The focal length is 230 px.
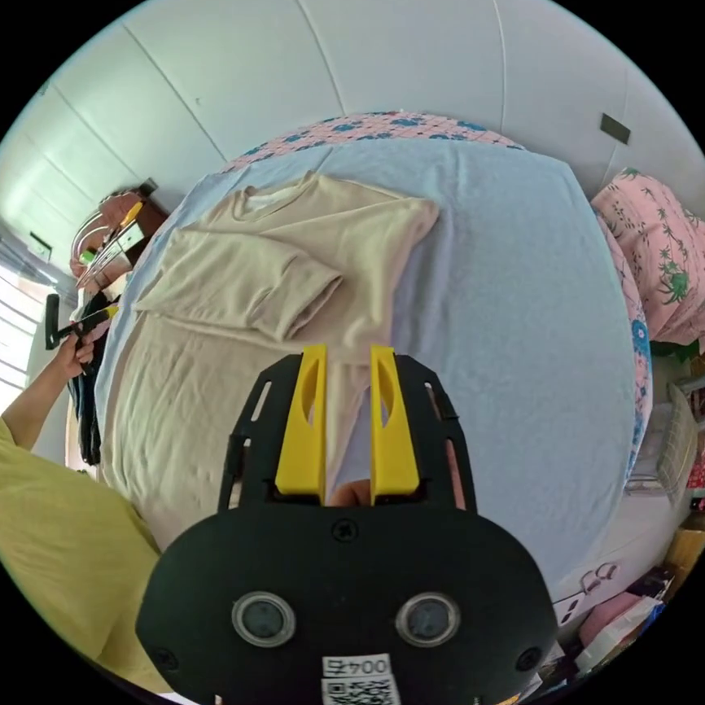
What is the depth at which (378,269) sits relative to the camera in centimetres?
23.0

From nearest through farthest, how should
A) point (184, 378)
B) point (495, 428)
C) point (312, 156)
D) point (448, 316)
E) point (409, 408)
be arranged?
point (409, 408) → point (495, 428) → point (448, 316) → point (184, 378) → point (312, 156)

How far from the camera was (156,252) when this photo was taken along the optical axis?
47.3 cm

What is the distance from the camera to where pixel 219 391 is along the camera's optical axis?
0.871 ft

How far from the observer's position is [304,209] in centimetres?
32.8

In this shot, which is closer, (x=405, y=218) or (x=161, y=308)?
(x=405, y=218)

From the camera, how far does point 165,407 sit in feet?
0.94

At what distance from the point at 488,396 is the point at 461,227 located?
0.22 metres

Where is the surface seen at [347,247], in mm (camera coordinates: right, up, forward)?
(-6, 131, 265)

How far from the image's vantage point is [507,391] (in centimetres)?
18.8

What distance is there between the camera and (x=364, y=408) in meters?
0.22

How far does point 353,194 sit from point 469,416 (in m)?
0.35

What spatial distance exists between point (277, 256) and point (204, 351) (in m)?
0.17

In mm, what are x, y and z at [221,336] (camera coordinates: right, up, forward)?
(-186, 23, 290)

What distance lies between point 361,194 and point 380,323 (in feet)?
0.78

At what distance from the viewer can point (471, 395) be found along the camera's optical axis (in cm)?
19.7

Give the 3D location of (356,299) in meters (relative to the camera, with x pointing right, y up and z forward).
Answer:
(0.004, 0.055, 0.232)

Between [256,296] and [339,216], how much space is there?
160 millimetres

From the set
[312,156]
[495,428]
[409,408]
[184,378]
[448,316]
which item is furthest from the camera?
[312,156]

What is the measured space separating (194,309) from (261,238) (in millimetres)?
158

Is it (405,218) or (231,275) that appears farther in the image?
(231,275)

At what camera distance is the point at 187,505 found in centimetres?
22.8
